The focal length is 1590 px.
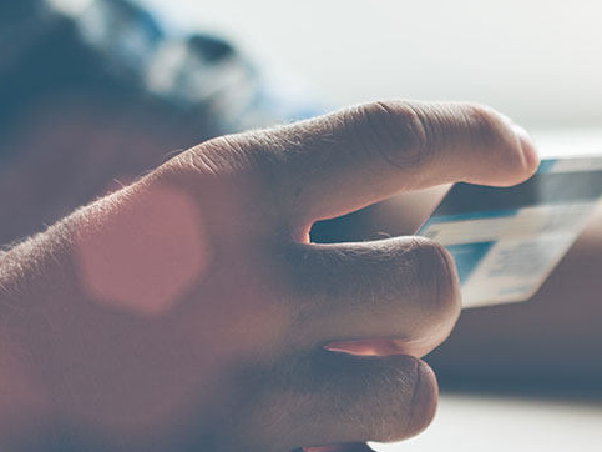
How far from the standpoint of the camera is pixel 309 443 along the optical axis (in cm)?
51

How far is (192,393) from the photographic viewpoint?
501mm

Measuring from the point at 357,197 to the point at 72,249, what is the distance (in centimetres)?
9

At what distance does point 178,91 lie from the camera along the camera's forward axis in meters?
1.09

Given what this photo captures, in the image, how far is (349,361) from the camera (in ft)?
1.68

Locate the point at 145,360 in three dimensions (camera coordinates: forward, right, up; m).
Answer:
(0.50, -0.05, -0.04)

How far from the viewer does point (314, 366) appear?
51 cm

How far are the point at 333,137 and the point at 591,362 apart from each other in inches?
15.5

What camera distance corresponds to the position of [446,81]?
1488 mm

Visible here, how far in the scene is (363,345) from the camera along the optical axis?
520mm

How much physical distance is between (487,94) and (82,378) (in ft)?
3.29

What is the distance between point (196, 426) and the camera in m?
0.50

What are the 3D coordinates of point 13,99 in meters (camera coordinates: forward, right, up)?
(1.12, -0.20, 0.09)

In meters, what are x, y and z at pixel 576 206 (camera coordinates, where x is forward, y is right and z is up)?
(0.58, 0.10, 0.01)

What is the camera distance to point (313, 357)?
51 centimetres

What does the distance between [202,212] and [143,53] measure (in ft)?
2.08

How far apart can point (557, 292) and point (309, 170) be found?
39 centimetres

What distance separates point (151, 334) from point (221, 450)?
0.14 ft
